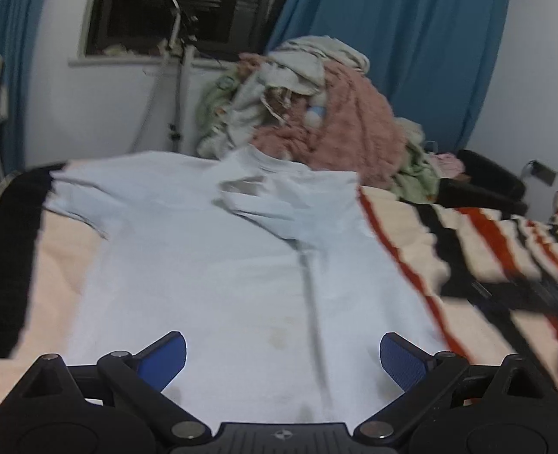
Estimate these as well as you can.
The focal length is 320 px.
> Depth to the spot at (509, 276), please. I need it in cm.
Close to 58.1 centimeters.
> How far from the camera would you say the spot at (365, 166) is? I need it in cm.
118.7 centimeters, roughly.
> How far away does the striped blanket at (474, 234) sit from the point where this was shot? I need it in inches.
The depth is 26.7 inches.
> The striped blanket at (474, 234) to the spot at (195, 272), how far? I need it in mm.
Looks like 653 millimeters.
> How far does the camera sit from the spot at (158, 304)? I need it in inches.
I'd estimate 11.7 inches.
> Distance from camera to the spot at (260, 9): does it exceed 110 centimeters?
Yep.
